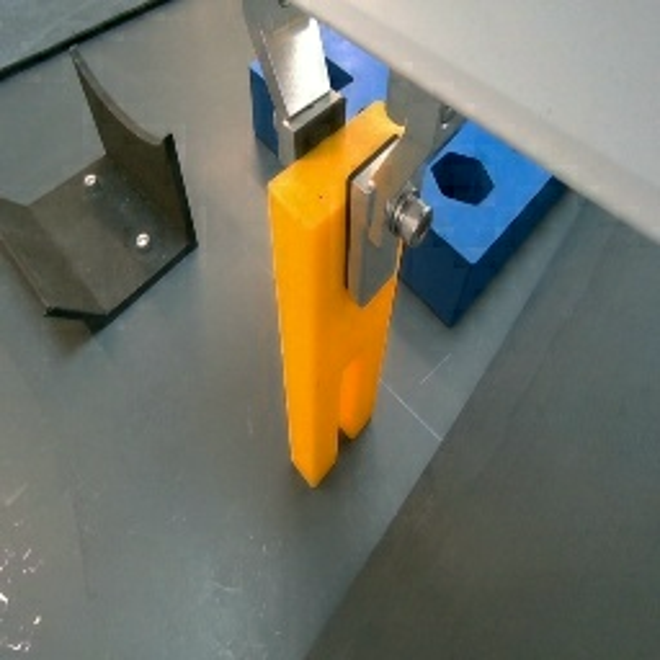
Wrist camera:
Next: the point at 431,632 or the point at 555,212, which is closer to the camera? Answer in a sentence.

Between the point at 555,212 and the point at 431,632, the nearer to the camera turns out to be the point at 431,632.

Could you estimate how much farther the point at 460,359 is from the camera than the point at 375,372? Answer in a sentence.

Along the depth axis, the point at 460,359 lies beyond the point at 375,372 by 2.0 inches.

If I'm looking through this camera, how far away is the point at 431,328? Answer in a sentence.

From the viewpoint of this photo, the point at 431,328 is 11.1 inches away.

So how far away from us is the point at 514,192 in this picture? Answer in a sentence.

The distance from the camera to the point at 514,192 comes out to 10.7 inches.

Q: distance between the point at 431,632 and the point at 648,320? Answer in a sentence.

A straight line from the point at 431,632 to the point at 648,320 would be 6.3 inches long.

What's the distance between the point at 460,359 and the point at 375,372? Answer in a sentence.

The Euclidean distance from the point at 460,359 to the point at 375,372 measures 3.2 inches.

